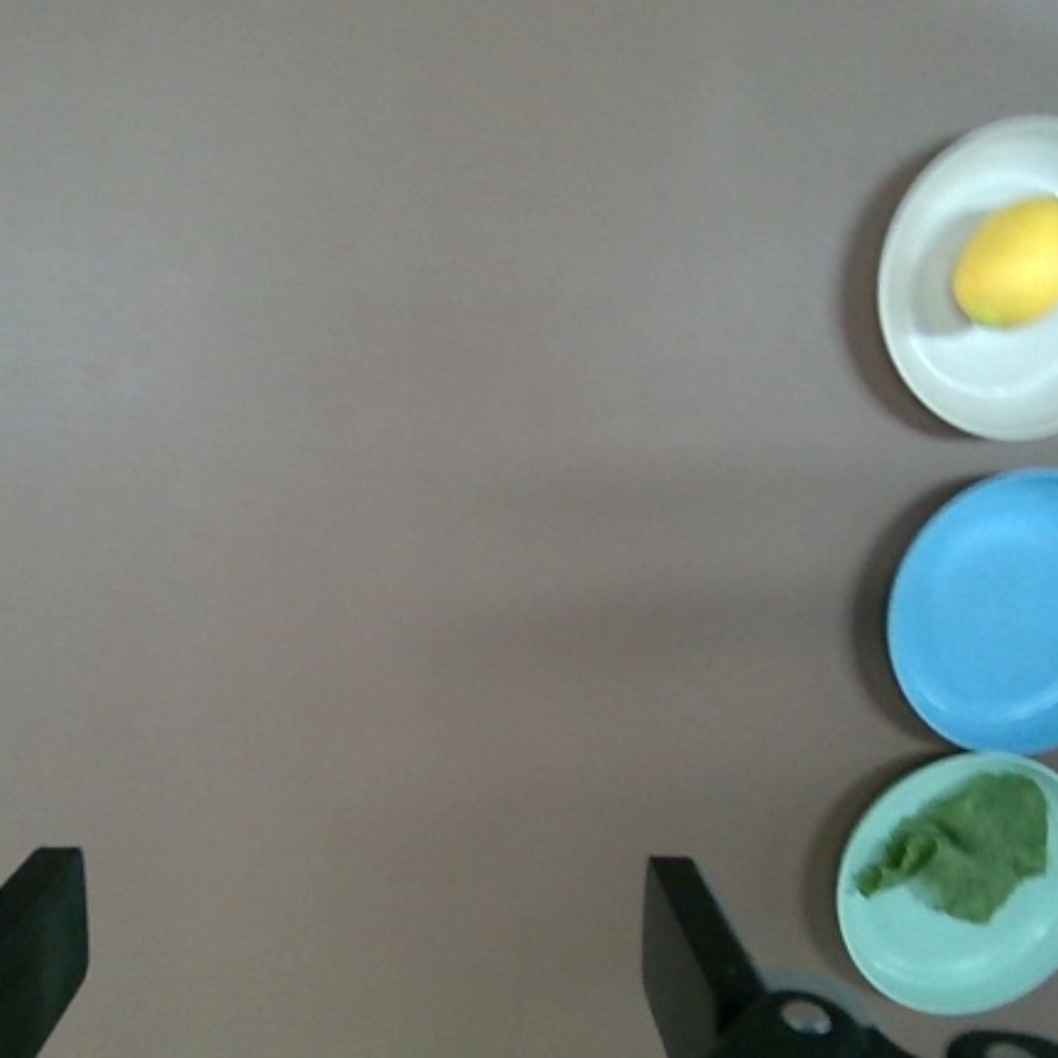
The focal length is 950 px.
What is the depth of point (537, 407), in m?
0.611
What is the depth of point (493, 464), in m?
0.614
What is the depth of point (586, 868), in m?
0.664
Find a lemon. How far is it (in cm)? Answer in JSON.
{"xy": [1020, 263], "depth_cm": 56.4}
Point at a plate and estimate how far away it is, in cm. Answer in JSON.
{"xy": [1032, 380], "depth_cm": 62.8}
